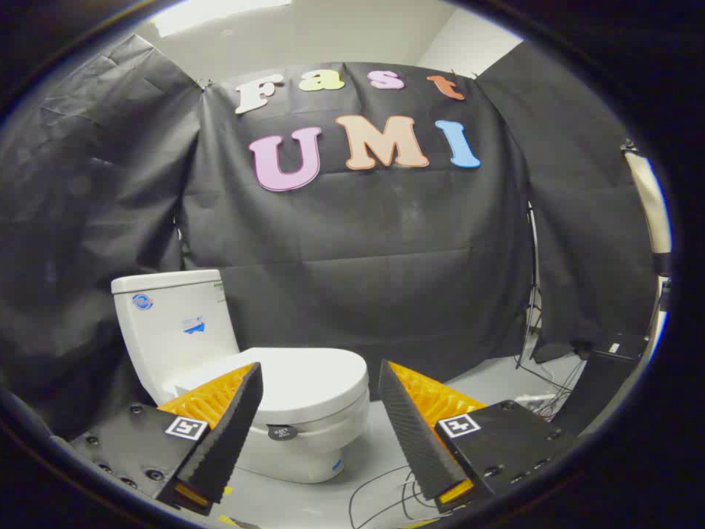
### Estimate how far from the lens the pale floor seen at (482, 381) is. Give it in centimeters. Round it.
83 cm

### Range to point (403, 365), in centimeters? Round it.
92 cm

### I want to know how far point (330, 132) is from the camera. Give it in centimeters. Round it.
90 cm

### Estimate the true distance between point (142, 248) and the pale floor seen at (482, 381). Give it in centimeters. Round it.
150 cm

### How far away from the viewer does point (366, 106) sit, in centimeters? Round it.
90 cm

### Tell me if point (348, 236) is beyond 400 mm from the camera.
yep

